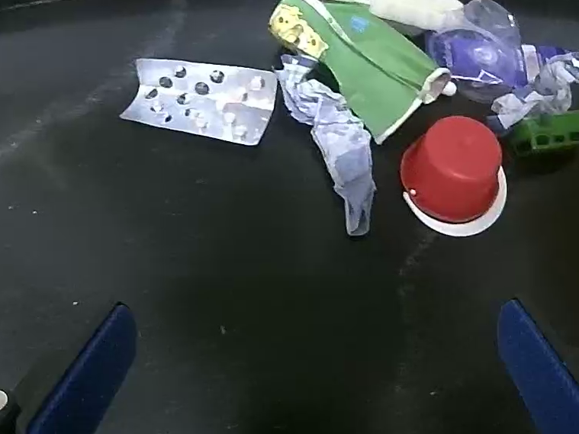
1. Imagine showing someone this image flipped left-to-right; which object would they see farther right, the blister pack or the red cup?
the blister pack
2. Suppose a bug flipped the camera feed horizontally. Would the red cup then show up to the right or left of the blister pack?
left
